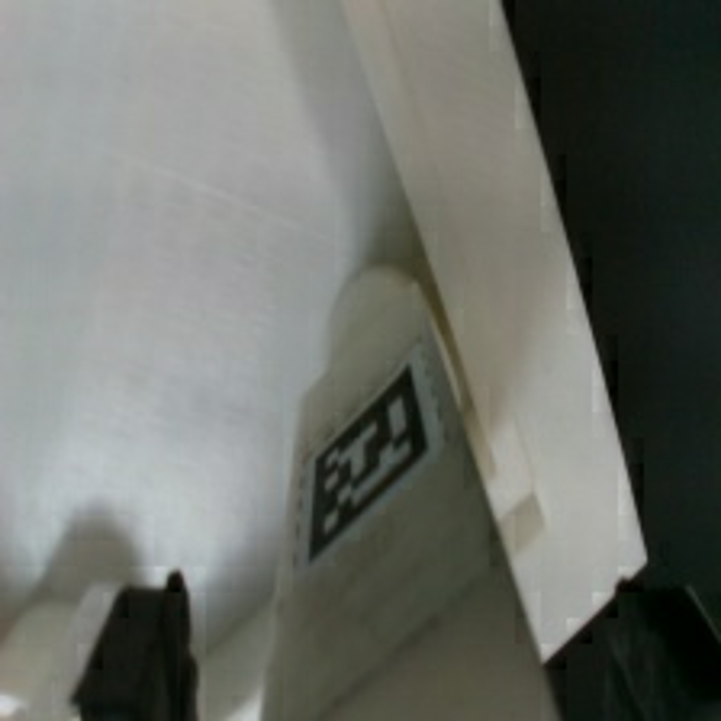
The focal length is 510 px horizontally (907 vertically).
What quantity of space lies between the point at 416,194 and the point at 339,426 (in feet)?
0.118

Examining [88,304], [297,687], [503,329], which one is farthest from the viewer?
[88,304]

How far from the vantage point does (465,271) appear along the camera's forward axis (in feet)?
0.383

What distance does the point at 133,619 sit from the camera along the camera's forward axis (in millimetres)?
76

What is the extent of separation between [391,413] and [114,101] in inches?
3.65

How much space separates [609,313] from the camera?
0.147 m

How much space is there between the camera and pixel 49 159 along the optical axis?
135 mm

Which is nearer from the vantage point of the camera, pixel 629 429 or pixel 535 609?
pixel 535 609

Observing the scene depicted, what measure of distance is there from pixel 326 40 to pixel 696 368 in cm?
11.9

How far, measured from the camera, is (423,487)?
2.79 inches

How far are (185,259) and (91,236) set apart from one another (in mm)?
25

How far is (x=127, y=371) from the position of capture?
0.477 ft

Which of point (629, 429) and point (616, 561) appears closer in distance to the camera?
point (616, 561)

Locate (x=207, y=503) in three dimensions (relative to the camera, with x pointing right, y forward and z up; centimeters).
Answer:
(-4.8, 15.3, -2.5)

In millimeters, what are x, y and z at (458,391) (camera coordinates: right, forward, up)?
(23, 127, -5)

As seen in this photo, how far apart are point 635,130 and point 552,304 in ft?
0.147

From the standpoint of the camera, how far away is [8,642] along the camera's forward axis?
0.157m

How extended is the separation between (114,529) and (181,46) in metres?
0.083

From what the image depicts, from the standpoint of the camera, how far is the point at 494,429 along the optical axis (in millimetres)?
124

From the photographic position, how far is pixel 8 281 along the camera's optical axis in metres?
0.140

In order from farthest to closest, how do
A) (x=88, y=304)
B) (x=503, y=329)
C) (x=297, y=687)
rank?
(x=88, y=304) > (x=503, y=329) > (x=297, y=687)

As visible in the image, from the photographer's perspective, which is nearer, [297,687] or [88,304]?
[297,687]

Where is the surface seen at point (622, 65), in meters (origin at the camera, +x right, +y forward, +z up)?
(0.068, 0.135, 0.043)
